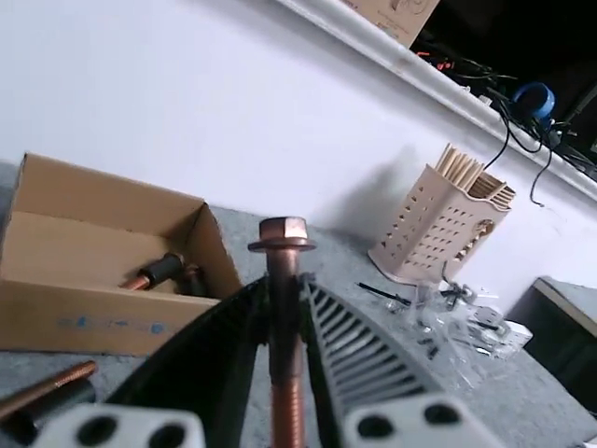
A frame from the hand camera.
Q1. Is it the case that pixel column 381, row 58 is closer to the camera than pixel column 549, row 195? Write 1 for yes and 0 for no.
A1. 1

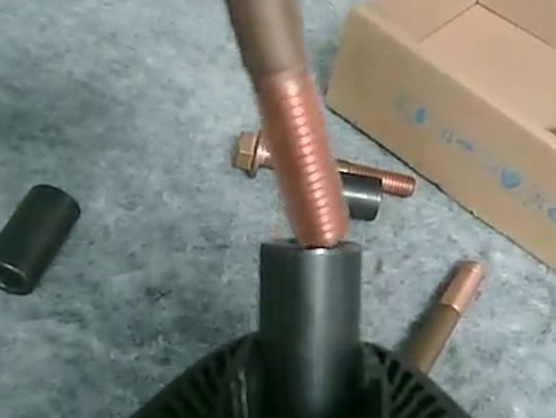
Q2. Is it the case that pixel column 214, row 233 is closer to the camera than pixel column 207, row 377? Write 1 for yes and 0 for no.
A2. 0

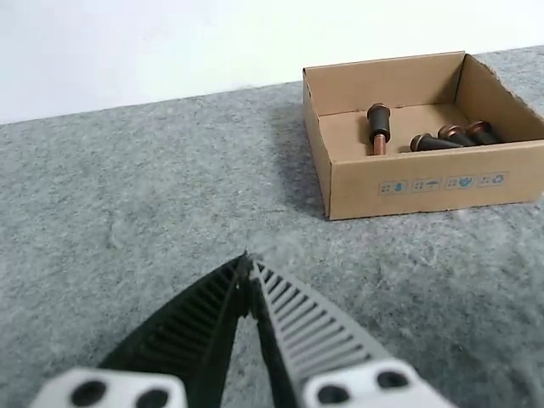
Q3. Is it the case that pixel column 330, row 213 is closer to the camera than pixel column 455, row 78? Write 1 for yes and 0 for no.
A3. 1

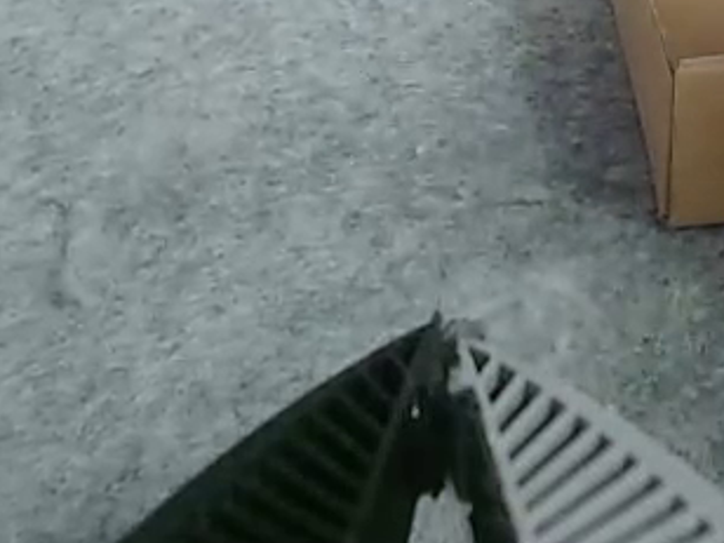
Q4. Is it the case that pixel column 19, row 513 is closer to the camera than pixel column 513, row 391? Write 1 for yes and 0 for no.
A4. 0

